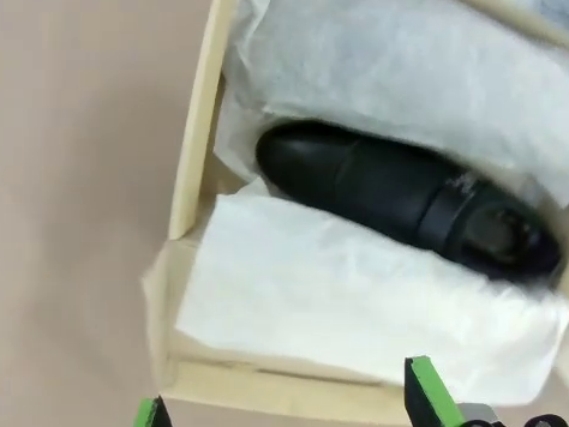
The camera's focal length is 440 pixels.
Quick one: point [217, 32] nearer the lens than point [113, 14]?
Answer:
yep
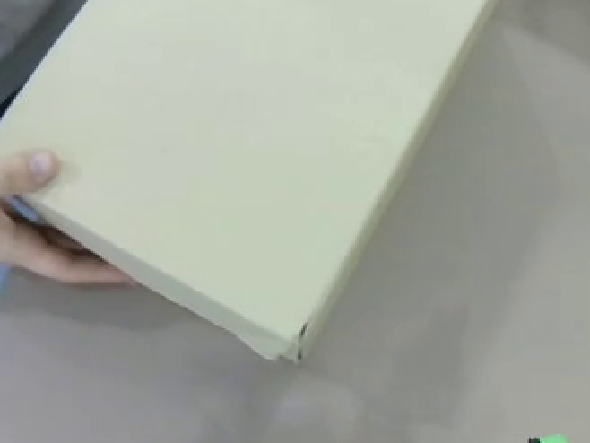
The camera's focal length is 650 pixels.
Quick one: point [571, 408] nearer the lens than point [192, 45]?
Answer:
nope
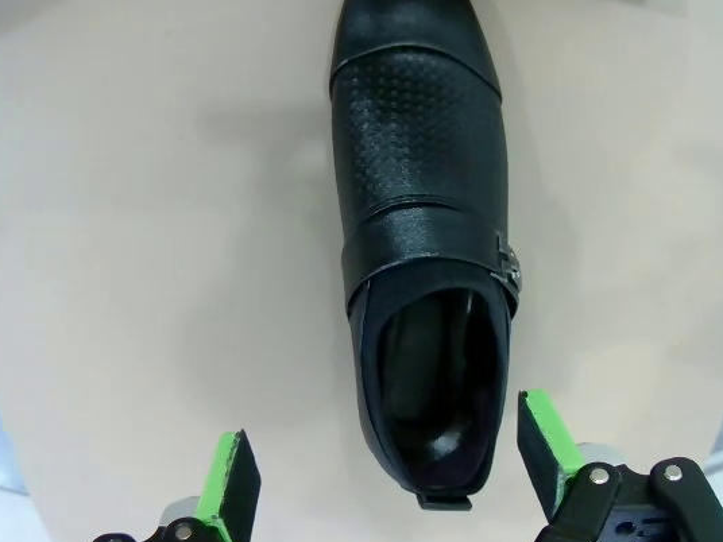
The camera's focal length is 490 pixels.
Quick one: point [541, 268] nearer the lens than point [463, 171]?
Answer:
nope
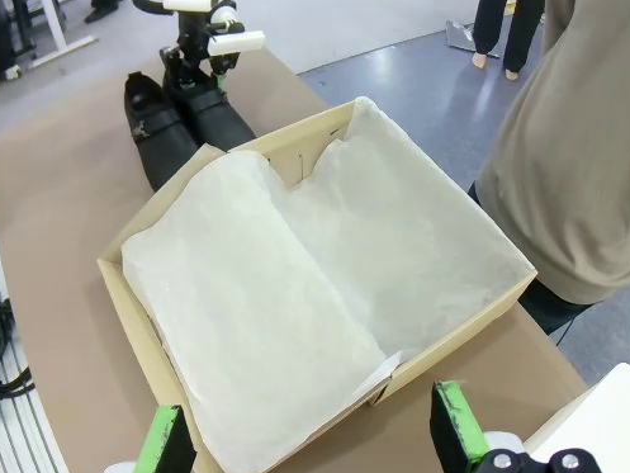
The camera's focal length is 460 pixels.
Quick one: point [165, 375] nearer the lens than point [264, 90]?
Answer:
yep
